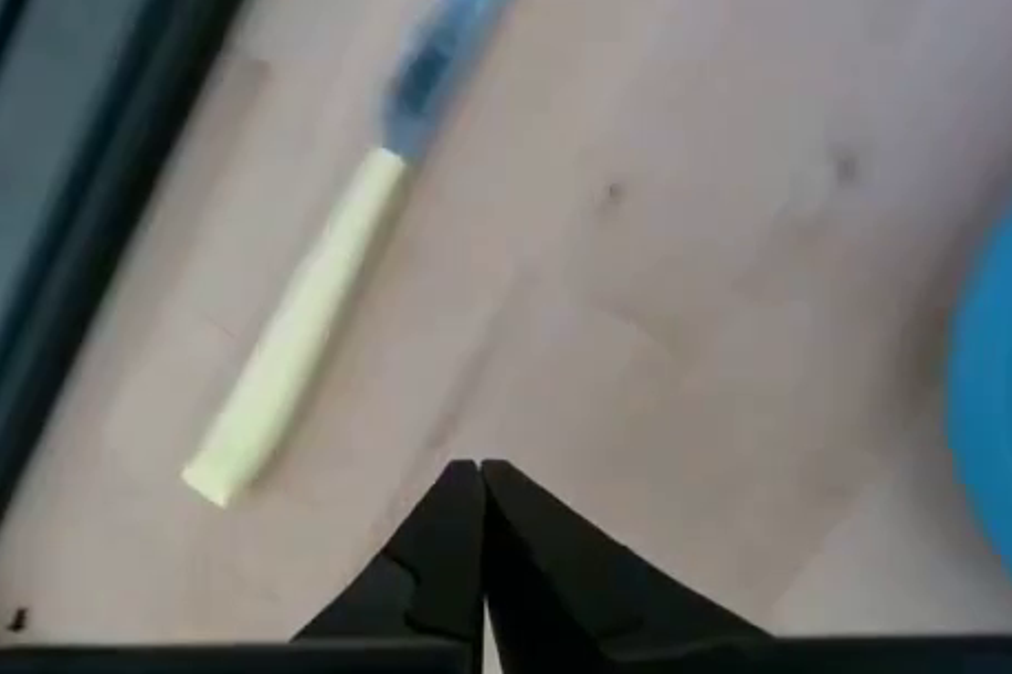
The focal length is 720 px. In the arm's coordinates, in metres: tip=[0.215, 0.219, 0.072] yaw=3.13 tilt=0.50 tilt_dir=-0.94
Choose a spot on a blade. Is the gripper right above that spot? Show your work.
Blade: pixel (436, 67)
Going straight down, the gripper lands at: (541, 448)
Offset right in the picture ≈ -0.026 m
Offset up in the picture ≈ 0.101 m
Picture right, in the arm's axes = (cos(yaw), sin(yaw)) = (cos(3.13), sin(3.13)) = (-1.000, 0.012)
Picture up, in the arm's axes = (-sin(yaw), cos(yaw)) = (-0.012, -1.000)
Move = offset right × picture right + offset up × picture up = -0.026 × (-1.000, 0.012) + 0.101 × (-0.012, -1.000) = (0.025, -0.101) m
Goal = tip + move = (0.215, 0.219) + (0.025, -0.101) = (0.240, 0.118) m
Length of the move = √(0.025² + (-0.101)²) = 0.104 m
Lined up (within 0.02 m)? 0.104 ≥ 0.02, so no
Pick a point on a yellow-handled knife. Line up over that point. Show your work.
Yellow-handled knife: pixel (250, 427)
Going straight down, the gripper lands at: (541, 448)
Offset right in the picture ≈ -0.084 m
Offset up in the picture ≈ 0.004 m
Picture right, in the arm's axes = (cos(yaw), sin(yaw)) = (cos(3.13), sin(3.13)) = (-1.000, 0.012)
Picture up, in the arm's axes = (-sin(yaw), cos(yaw)) = (-0.012, -1.000)
Move = offset right × picture right + offset up × picture up = -0.084 × (-1.000, 0.012) + 0.004 × (-0.012, -1.000) = (0.084, -0.005) m
Goal = tip + move = (0.215, 0.219) + (0.084, -0.005) = (0.299, 0.214) m
Length of the move = √(0.084² + (-0.005)²) = 0.084 m
Already lined up (within 0.02 m)? 0.084 ≥ 0.02, so no
